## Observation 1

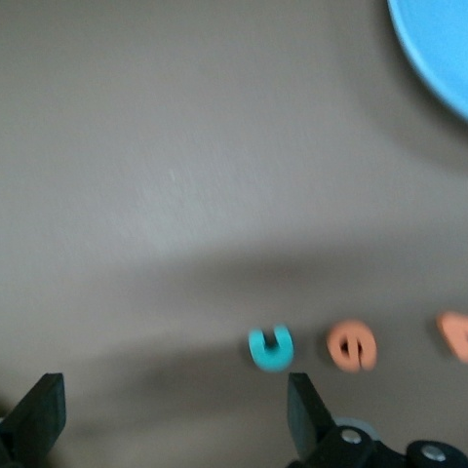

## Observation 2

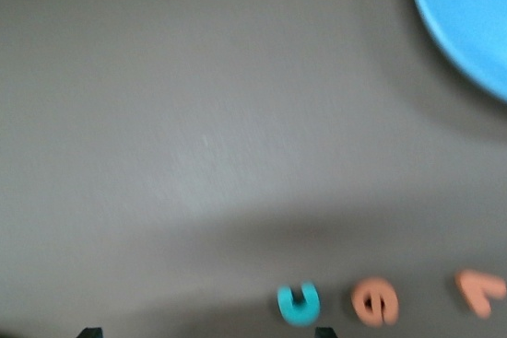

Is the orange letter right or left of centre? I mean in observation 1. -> right
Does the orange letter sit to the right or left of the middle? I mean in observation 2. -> right
